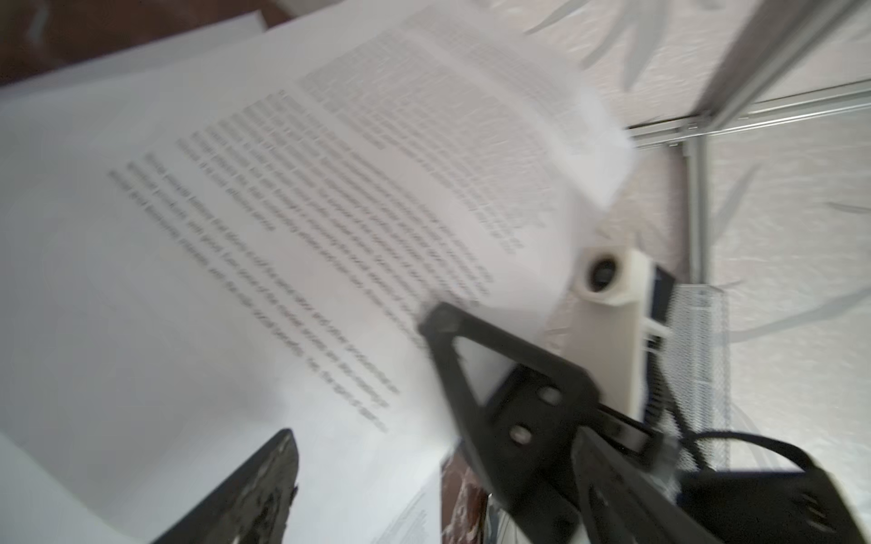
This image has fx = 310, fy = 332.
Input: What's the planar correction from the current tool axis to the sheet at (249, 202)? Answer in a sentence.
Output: Centering the claw on the sheet at (249, 202) means moving it 7.5 cm to the left and 5.5 cm up.
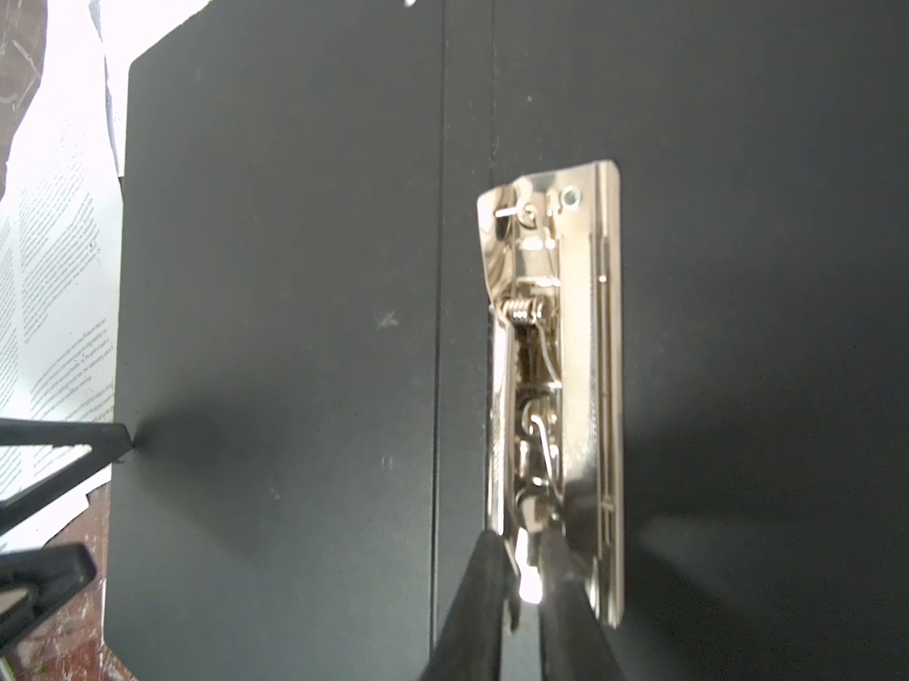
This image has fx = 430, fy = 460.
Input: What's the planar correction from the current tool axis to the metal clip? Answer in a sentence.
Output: Centering the claw on the metal clip means moving it 0.9 cm to the right and 5.9 cm up.
